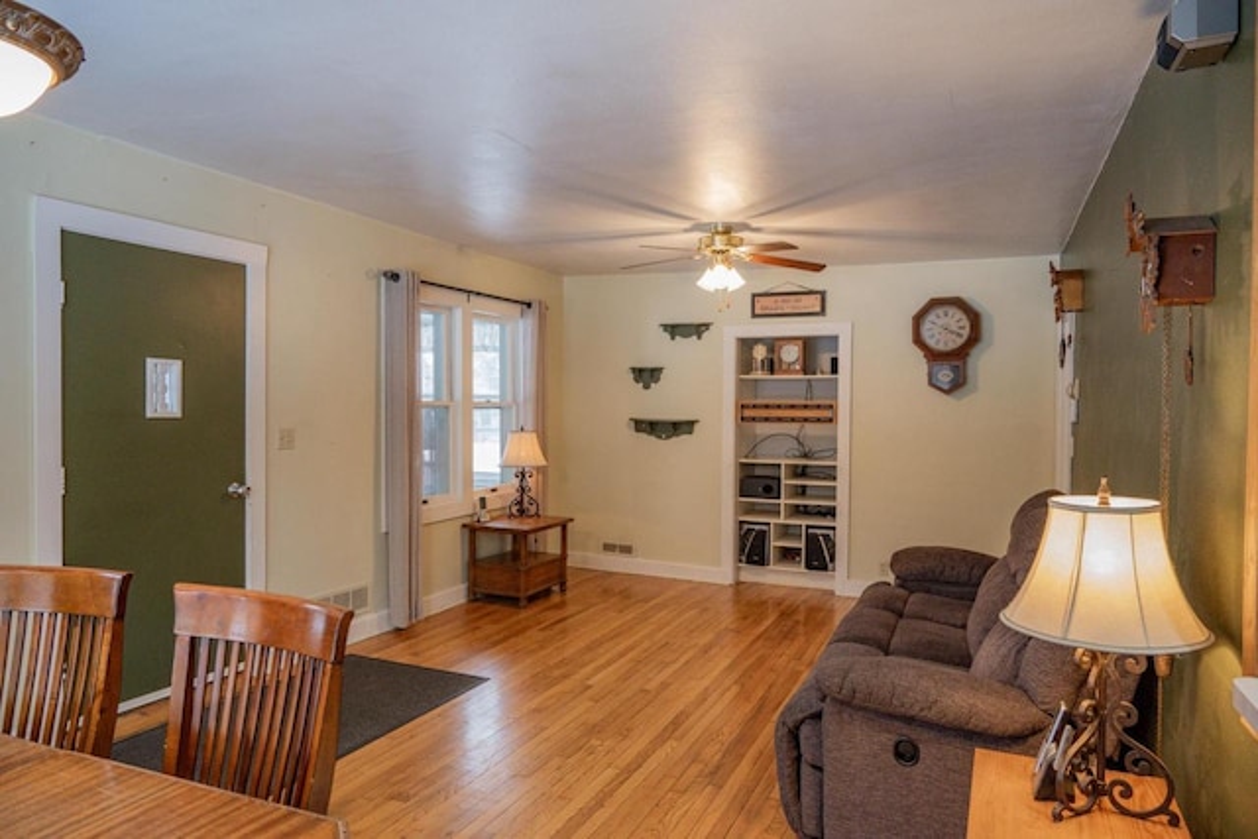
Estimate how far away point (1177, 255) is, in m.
1.766
